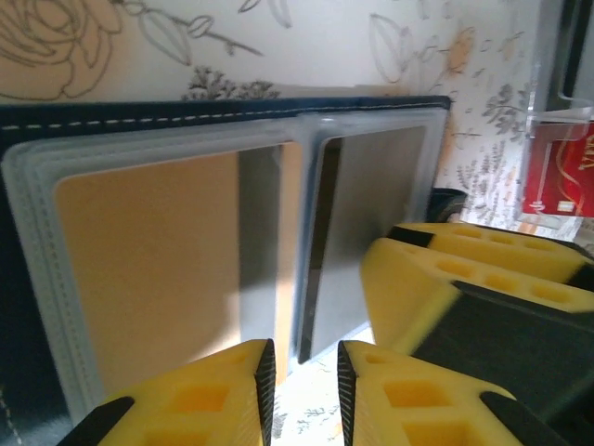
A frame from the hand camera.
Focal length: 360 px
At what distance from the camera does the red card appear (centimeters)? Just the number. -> 24
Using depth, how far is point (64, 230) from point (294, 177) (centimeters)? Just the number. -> 6
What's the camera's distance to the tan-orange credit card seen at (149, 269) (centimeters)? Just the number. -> 8
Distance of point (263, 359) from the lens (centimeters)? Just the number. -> 8
